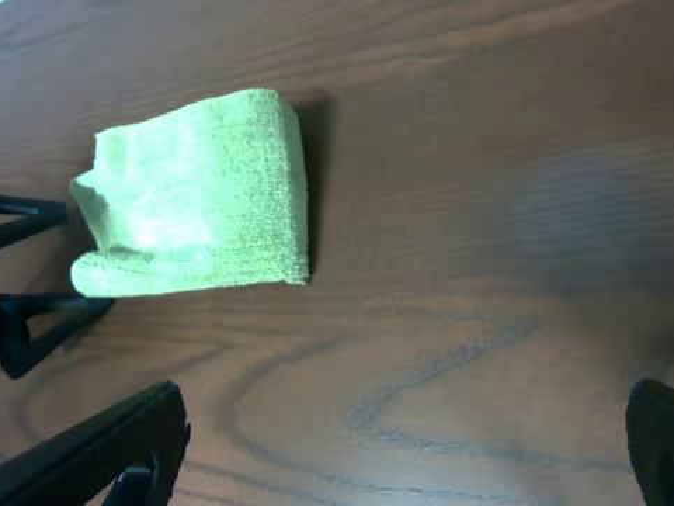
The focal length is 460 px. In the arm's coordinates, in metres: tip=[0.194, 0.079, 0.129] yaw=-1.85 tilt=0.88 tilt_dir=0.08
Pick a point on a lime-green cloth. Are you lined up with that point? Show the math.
Lime-green cloth: at (188, 194)
Spot straight below the gripper: (516, 426)
Offset right in the picture: about -0.183 m
Offset up in the picture: about 0.136 m
Picture right, in the arm's axes = (cos(yaw), sin(yaw)) = (cos(-1.85), sin(-1.85)) = (-0.276, -0.961)
Picture up, in the arm's axes = (-sin(yaw), cos(yaw)) = (0.961, -0.276)
Move = offset right * picture right + offset up * picture up = -0.183 * (-0.276, -0.961) + 0.136 * (0.961, -0.276) = (0.181, 0.138) m
Target = tip + move = (0.194, 0.079) + (0.181, 0.138) = (0.375, 0.217) m
Length of the move = sqrt(0.181^2 + 0.138^2) = 0.228 m
Lined up (within 0.02 m)? 0.228 >= 0.02, so no
